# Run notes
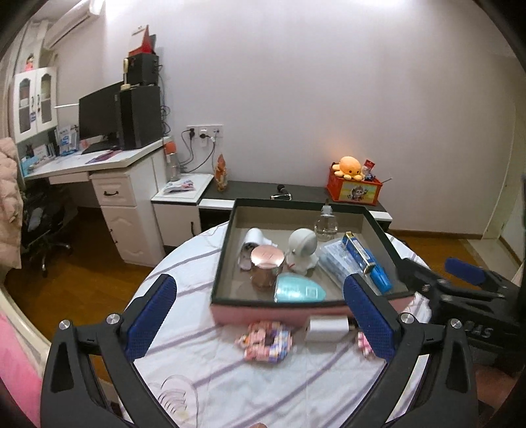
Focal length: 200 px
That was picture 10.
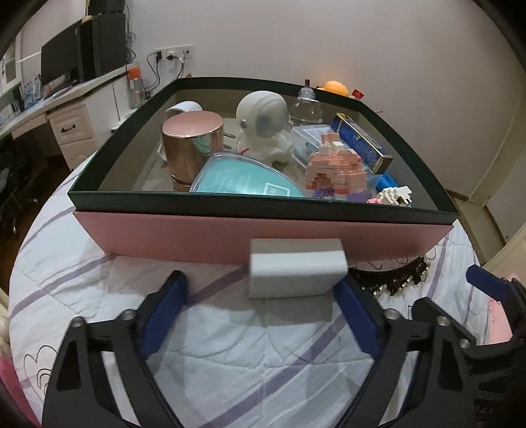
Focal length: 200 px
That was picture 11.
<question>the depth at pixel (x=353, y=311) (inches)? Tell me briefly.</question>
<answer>It's about 3.3 inches away.</answer>
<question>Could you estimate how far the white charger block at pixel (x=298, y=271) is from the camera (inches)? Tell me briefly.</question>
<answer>I'd say 3.6 inches.</answer>
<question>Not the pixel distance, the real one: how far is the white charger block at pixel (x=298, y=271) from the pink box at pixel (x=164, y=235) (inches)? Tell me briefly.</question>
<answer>The distance is about 2.7 inches.</answer>
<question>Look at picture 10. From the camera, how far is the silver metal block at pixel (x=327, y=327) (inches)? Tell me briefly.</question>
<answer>7.8 inches.</answer>
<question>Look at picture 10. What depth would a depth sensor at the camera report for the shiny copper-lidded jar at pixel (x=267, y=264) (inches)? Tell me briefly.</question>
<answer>Roughly 10.1 inches from the viewpoint.</answer>
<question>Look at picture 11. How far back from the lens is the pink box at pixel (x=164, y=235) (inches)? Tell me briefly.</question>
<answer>About 3.8 inches.</answer>
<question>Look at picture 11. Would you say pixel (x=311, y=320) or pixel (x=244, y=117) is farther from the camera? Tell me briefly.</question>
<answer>Pixel (x=244, y=117) is deeper.</answer>
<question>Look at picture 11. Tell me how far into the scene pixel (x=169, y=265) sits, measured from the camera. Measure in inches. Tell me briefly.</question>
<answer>4.6 inches or so.</answer>
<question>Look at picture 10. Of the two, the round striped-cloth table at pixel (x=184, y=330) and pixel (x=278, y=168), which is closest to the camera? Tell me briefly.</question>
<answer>I'd say the round striped-cloth table at pixel (x=184, y=330).</answer>
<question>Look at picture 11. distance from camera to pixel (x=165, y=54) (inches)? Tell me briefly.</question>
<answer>Maybe 31.5 inches.</answer>
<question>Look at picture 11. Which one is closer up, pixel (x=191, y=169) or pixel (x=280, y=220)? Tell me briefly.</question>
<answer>Pixel (x=280, y=220) is closer.</answer>
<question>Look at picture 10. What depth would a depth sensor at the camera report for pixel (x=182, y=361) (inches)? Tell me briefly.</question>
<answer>The depth is 7.1 inches.</answer>
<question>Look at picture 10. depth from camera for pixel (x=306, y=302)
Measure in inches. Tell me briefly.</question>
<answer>Looks like 8.1 inches.</answer>
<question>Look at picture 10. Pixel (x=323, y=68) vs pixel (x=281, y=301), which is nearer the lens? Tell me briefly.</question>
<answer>Pixel (x=281, y=301), by the look of it.</answer>
